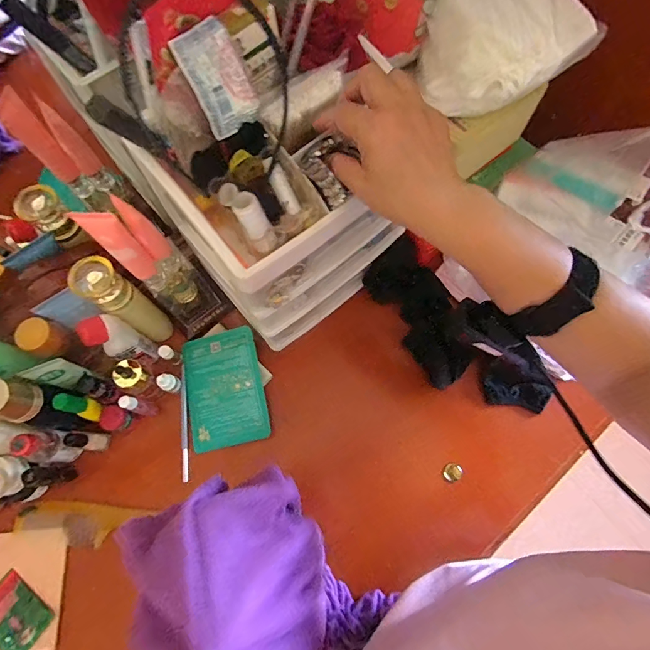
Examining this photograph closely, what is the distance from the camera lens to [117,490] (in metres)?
0.503

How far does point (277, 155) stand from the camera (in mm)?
342

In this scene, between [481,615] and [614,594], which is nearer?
[614,594]

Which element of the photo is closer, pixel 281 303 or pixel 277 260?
pixel 277 260

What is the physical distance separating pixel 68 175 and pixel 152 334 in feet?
0.677

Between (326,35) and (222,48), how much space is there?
92mm

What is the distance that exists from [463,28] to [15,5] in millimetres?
377

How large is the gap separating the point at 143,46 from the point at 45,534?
1.726ft

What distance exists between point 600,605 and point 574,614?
0.044 ft

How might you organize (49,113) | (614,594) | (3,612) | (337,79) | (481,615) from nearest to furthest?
1. (614,594)
2. (481,615)
3. (337,79)
4. (49,113)
5. (3,612)

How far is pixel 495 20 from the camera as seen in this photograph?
35.8cm

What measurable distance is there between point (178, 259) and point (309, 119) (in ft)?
0.725

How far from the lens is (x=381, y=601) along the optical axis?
43.7cm

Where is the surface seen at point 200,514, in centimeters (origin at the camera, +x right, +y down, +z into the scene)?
(-8.1, 12.4, 26.0)

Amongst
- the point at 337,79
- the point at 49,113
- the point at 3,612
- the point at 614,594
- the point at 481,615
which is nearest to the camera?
the point at 614,594

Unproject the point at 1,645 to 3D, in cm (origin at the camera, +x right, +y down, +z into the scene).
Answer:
(-35.0, 34.6, 43.1)

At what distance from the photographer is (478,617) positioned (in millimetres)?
233

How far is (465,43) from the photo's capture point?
36.7 centimetres

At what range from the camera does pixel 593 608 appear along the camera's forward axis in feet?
0.651

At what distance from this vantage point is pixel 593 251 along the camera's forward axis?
1.547 feet

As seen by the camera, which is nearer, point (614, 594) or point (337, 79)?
point (614, 594)

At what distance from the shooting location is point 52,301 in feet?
1.400

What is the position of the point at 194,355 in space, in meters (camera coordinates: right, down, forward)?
(-0.172, 0.040, 0.527)
